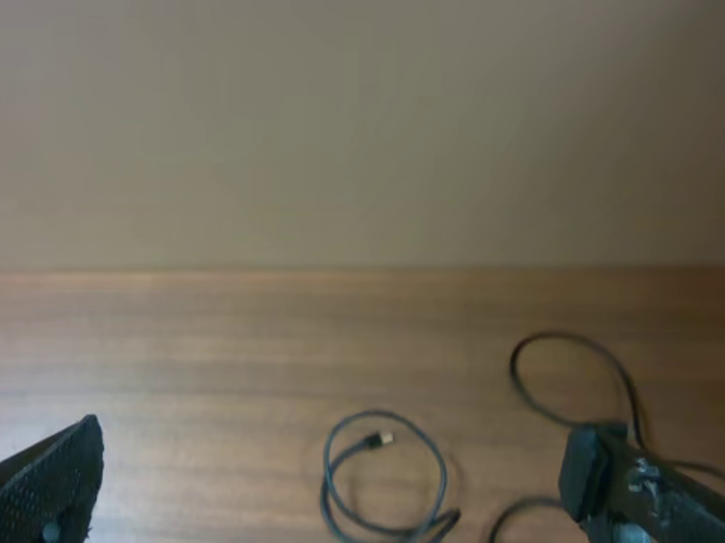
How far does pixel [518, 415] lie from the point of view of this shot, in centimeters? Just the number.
57.0
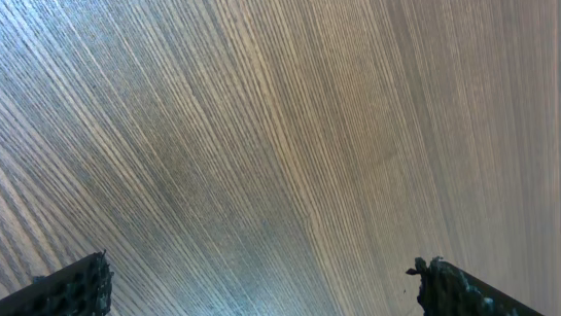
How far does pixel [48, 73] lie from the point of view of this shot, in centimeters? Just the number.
14.2
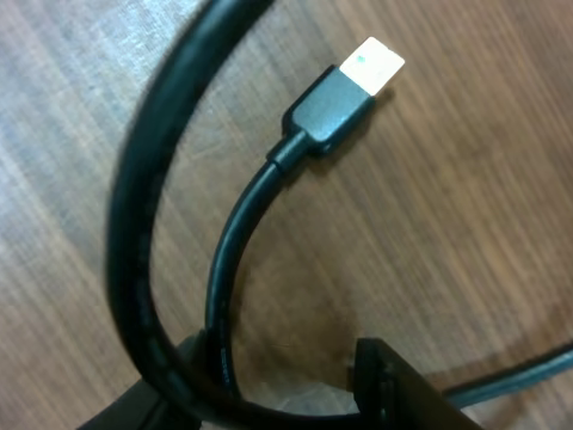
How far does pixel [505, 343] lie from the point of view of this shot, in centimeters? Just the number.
10.8
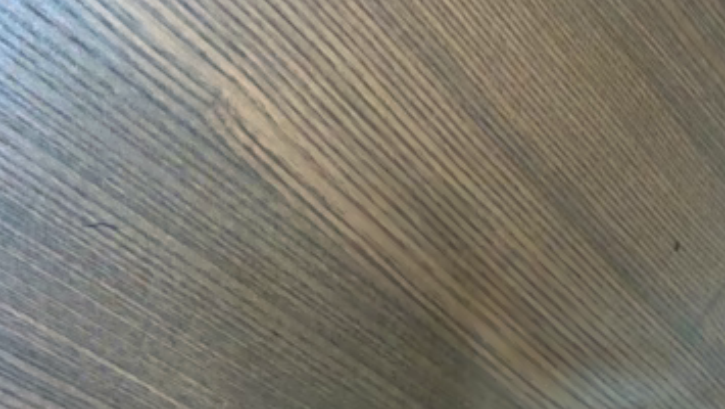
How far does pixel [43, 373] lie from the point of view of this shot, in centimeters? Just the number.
16.0
